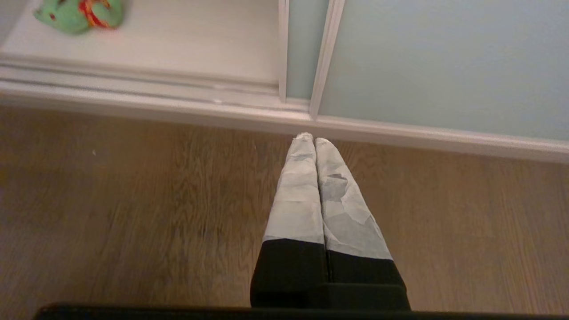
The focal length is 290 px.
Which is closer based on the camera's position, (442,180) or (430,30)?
(430,30)

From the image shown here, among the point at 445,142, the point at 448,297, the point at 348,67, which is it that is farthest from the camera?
the point at 445,142

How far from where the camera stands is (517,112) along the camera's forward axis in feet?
2.009

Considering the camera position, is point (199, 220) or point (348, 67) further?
point (199, 220)

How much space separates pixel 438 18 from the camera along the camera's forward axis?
1.366 ft

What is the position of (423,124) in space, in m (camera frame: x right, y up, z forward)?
(0.334, 0.094, 0.692)

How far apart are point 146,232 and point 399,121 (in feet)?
2.195

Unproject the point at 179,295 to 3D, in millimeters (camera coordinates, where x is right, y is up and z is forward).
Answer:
(-242, -301, 641)

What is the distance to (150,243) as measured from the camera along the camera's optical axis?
0.677 metres

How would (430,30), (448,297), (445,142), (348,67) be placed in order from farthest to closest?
(445,142) > (448,297) > (348,67) > (430,30)

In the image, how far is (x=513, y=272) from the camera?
696 millimetres

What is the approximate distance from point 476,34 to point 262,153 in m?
0.519

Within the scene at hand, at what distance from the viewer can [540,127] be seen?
0.660 metres

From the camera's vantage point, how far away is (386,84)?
1.860ft

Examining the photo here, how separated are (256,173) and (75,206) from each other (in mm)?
456

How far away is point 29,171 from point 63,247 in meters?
0.231

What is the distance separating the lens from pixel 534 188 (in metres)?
0.777

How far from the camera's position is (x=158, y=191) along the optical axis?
721mm

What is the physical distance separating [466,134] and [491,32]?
33.7cm

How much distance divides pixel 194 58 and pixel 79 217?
49.5cm

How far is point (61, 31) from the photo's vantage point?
2.406 ft

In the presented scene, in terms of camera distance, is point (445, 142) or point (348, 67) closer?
point (348, 67)

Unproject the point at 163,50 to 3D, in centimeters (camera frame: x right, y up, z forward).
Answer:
(-33.5, 30.5, 76.9)
